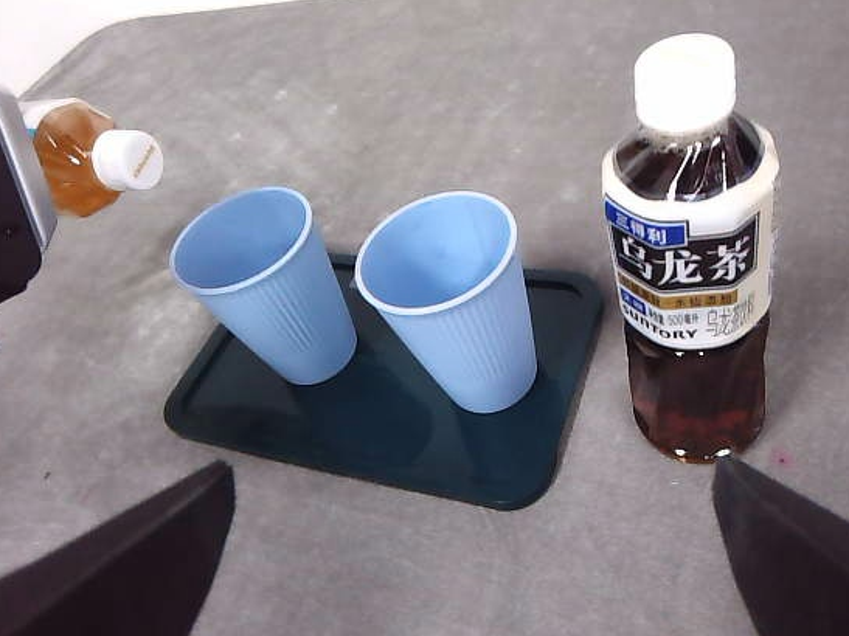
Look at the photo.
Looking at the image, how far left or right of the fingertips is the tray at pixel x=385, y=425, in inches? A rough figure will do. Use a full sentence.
Relative to the jaws, the side-to-side position of the tray at pixel x=385, y=425 is 2 inches to the left.

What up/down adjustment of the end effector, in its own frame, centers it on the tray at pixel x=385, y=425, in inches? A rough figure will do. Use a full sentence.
The up/down offset of the tray at pixel x=385, y=425 from the tool axis, in the tool frame, is 6 inches down.

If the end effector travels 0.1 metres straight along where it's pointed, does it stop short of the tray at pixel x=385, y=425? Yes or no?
yes

